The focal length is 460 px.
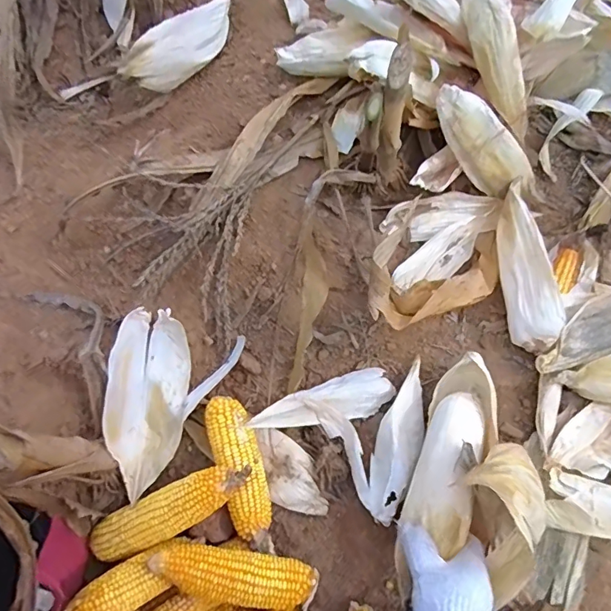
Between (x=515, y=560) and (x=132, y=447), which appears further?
(x=132, y=447)

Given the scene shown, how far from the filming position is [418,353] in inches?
24.56

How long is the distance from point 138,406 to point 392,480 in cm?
31.9

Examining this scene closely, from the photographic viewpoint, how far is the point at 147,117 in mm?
740

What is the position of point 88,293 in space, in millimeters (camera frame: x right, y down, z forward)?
(-287, -16, 619)

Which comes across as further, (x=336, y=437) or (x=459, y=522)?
(x=336, y=437)

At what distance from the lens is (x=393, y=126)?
0.562 meters

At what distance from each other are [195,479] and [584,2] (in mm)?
891

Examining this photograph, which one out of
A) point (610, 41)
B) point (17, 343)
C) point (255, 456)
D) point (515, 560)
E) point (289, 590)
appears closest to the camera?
point (515, 560)

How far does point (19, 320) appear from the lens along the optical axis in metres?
0.619

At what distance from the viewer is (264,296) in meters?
0.607

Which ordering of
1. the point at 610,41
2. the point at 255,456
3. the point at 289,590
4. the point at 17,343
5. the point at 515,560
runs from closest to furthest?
the point at 515,560 → the point at 289,590 → the point at 255,456 → the point at 17,343 → the point at 610,41

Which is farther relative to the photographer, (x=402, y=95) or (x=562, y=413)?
(x=562, y=413)

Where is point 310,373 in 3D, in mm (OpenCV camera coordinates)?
(7, 91, 621)

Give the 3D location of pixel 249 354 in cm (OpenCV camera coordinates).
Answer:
(-7.3, 6.4, 60.0)

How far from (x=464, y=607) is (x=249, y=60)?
2.596ft

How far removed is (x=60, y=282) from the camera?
62.8 cm

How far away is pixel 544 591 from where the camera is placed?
505 mm

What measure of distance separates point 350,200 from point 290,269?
0.143 m

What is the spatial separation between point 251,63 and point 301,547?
2.382ft

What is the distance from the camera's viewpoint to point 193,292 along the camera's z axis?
0.608 metres

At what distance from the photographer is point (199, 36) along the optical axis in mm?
745

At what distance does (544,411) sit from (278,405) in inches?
13.37
